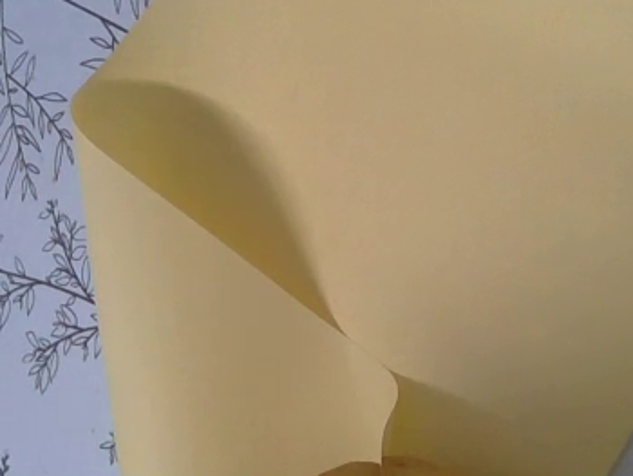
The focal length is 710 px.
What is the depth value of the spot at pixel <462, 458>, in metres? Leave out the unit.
0.090
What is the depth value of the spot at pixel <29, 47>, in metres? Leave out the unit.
0.149
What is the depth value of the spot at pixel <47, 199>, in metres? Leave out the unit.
0.142
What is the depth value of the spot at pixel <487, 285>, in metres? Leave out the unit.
0.091
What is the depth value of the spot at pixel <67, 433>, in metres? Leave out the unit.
0.133
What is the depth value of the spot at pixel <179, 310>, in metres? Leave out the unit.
0.117
